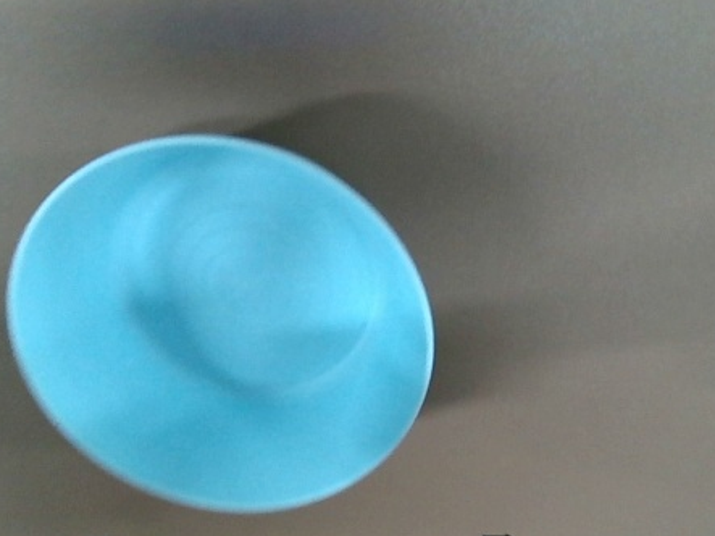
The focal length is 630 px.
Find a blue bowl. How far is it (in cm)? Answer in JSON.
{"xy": [218, 315], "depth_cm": 22.2}
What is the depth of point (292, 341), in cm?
22.4
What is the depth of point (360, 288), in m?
0.214
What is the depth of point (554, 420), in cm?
23.5
